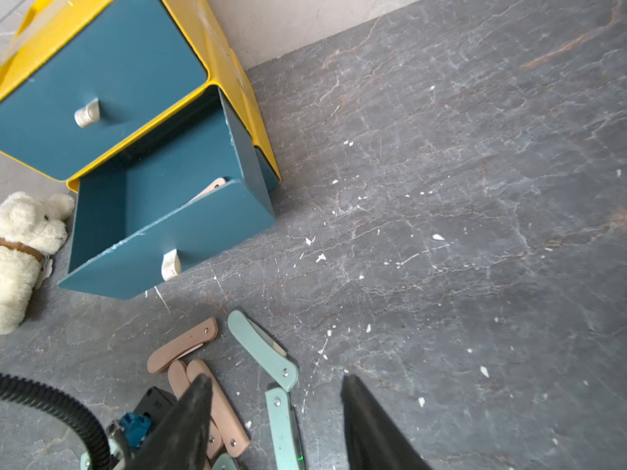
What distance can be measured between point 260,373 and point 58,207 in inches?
20.95

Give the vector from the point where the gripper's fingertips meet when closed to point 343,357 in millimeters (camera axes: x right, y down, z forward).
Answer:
(38, 54, 152)

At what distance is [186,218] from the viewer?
7.28 inches

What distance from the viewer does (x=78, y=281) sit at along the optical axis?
199mm

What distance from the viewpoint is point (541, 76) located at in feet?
0.976

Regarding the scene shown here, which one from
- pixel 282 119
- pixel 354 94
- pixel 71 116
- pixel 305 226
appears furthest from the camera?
pixel 282 119

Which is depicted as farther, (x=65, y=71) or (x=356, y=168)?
(x=356, y=168)

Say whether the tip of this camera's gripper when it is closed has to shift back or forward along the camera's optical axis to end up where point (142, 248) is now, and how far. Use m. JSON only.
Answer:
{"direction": "forward", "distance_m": 0.101}

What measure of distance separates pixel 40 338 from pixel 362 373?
1.672 feet

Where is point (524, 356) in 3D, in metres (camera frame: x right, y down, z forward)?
(0.153, 0.083, 0.216)

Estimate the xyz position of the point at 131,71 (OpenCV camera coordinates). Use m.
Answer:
(-0.138, -0.116, 0.183)

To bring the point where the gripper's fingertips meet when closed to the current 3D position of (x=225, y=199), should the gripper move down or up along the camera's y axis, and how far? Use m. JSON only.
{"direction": "up", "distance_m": 0.074}

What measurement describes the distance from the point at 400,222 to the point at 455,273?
0.064 metres

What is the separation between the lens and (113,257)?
192 millimetres

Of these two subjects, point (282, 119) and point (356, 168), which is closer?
point (356, 168)

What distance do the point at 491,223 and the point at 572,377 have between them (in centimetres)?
11.5

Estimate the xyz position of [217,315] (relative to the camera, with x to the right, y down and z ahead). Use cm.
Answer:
(-11.5, 9.0, 29.9)

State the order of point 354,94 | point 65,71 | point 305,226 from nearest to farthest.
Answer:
point 65,71 < point 305,226 < point 354,94

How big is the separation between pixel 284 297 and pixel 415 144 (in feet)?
0.703

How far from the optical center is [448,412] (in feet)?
0.700

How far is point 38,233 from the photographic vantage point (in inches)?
16.15

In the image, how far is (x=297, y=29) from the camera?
0.430 m

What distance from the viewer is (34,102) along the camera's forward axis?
17.5cm

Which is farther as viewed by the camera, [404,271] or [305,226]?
[305,226]

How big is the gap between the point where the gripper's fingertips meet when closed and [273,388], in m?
0.183

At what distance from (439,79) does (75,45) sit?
0.356 metres

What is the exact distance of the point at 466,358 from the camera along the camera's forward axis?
0.224m
